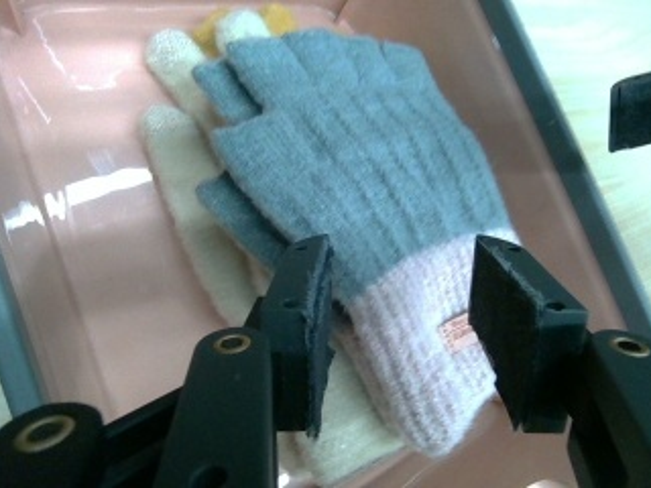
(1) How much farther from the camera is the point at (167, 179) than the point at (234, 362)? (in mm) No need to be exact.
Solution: Around 120 millimetres deeper.
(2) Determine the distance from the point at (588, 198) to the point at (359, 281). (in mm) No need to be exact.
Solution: I'd say 105 millimetres.
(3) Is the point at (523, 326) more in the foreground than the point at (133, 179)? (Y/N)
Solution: Y.
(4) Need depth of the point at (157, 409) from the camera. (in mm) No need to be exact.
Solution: Close to 67 millimetres.
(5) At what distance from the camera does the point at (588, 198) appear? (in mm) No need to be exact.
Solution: About 170 millimetres from the camera.
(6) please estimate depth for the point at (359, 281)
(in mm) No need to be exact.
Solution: About 139 millimetres.
